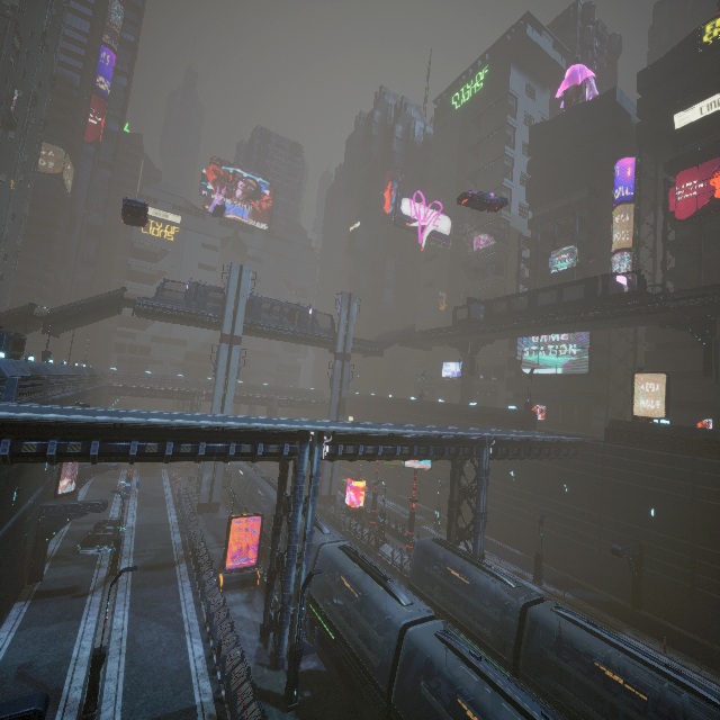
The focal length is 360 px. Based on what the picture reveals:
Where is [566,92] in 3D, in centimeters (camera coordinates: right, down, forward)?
(2946, -3813, 5138)

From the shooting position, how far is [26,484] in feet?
66.5

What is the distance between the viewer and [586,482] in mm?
31734

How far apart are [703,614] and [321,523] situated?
88.0 ft

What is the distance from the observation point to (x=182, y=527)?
34062 mm

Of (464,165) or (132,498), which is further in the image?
(464,165)

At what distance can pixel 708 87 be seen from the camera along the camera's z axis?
121 ft

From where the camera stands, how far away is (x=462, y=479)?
43.9 m

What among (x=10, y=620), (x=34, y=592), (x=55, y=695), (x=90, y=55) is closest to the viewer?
(x=55, y=695)

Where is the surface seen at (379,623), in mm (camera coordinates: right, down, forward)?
(954, 12778, 17438)

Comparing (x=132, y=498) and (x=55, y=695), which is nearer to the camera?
(x=55, y=695)

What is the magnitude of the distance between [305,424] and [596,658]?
16.4 meters

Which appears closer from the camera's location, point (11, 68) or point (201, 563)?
point (201, 563)

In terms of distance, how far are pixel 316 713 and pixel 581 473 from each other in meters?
27.7

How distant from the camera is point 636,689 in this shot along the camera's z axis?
13211 millimetres

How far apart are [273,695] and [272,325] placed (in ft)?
111

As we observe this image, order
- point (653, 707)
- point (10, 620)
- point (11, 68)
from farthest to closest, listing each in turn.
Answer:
point (11, 68) → point (10, 620) → point (653, 707)

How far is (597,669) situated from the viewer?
1431 centimetres

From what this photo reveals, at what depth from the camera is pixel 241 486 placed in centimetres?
4225

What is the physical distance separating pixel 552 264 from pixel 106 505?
175ft

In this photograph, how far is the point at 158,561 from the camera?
89.6 ft

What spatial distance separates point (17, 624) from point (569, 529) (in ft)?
130

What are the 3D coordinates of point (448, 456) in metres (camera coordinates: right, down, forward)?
(6.03, 6.56, 24.56)
